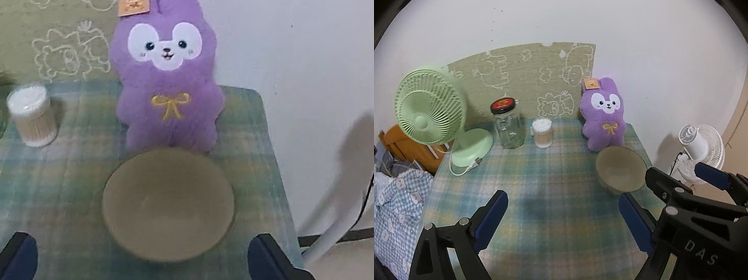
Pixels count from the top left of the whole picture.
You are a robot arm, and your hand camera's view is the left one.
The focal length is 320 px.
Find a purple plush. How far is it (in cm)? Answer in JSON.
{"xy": [170, 78], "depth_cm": 36.5}
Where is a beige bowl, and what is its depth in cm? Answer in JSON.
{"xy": [168, 207], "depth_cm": 33.2}
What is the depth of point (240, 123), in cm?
44.7
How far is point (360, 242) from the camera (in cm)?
101.6
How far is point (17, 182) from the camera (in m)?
0.40
